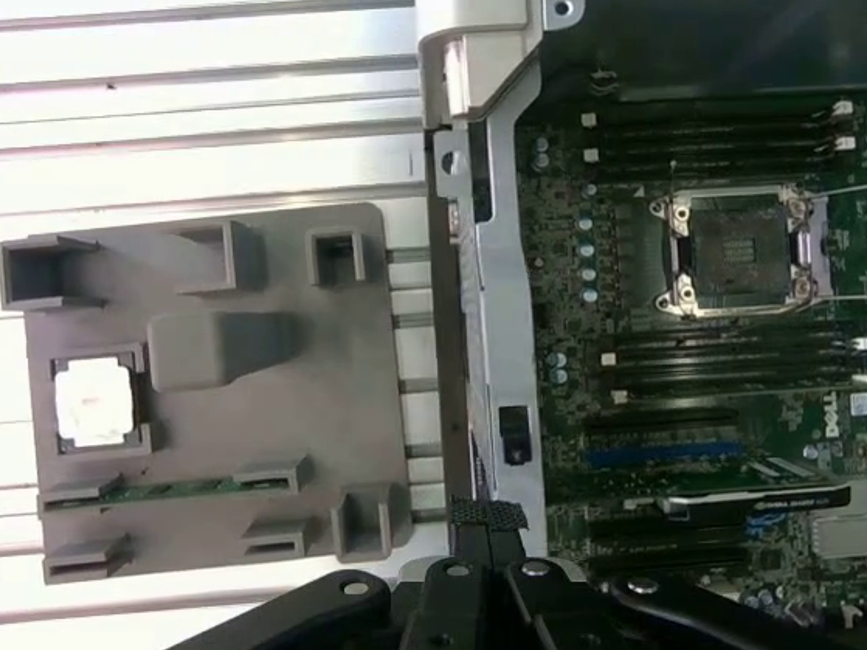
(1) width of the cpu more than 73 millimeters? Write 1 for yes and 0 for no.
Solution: 0
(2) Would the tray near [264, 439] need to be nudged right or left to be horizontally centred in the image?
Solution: right
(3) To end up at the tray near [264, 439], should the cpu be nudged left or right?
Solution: right
